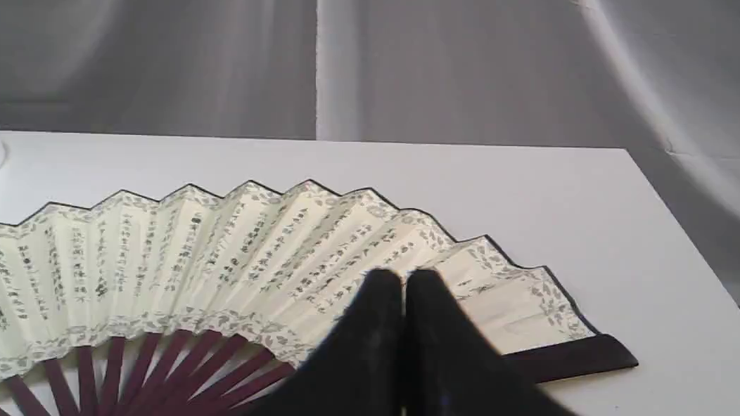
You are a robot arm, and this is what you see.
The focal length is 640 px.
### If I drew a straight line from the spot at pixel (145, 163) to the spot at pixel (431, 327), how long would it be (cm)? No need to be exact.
It comes to 60 centimeters.

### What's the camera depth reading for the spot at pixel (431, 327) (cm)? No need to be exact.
I'd say 9 centimeters.

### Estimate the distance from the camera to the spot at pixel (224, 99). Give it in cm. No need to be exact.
That's 148 centimeters.

